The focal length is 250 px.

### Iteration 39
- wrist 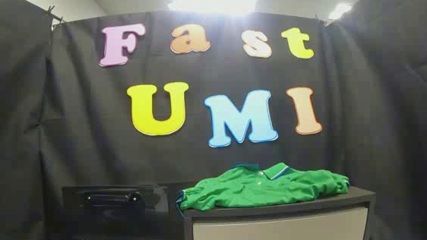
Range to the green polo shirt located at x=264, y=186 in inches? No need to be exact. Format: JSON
{"answer_in": 21}

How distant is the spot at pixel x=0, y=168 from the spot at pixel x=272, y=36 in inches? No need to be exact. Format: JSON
{"answer_in": 68}

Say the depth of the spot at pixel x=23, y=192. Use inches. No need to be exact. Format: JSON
{"answer_in": 33}


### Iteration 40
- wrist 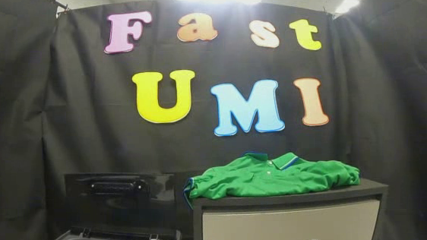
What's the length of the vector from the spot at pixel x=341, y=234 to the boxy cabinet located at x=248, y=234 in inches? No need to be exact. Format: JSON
{"answer_in": 7}

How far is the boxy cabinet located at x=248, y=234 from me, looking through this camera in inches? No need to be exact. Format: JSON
{"answer_in": 15}


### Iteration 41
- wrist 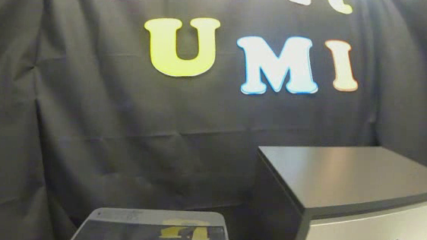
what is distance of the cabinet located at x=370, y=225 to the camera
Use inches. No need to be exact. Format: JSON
{"answer_in": 11}

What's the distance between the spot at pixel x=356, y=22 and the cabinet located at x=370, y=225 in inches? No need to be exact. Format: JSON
{"answer_in": 41}

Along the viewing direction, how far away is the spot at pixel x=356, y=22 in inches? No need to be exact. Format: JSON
{"answer_in": 37}


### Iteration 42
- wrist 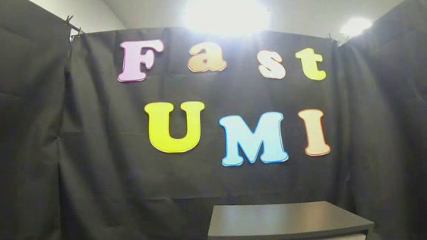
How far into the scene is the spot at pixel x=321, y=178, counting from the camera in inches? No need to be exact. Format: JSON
{"answer_in": 41}

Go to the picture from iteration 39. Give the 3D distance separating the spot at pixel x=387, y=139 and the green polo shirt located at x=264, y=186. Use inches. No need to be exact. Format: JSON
{"answer_in": 35}

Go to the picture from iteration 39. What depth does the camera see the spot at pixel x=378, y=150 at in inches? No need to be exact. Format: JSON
{"answer_in": 41}

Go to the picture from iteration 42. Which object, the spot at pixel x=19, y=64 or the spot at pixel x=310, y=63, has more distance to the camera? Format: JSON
{"answer": "spot at pixel x=310, y=63"}

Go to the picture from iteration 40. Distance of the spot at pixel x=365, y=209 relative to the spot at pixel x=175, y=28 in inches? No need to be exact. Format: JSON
{"answer_in": 55}

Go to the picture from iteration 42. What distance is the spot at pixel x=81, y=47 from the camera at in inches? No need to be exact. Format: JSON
{"answer_in": 44}

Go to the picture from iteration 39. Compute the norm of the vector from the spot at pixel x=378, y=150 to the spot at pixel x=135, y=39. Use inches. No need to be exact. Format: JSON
{"answer_in": 59}

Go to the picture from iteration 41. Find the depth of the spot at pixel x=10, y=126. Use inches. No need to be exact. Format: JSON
{"answer_in": 23}

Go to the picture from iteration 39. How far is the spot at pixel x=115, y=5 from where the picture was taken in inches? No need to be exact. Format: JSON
{"answer_in": 94}

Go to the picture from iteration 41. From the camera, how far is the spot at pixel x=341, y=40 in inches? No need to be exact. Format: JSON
{"answer_in": 36}

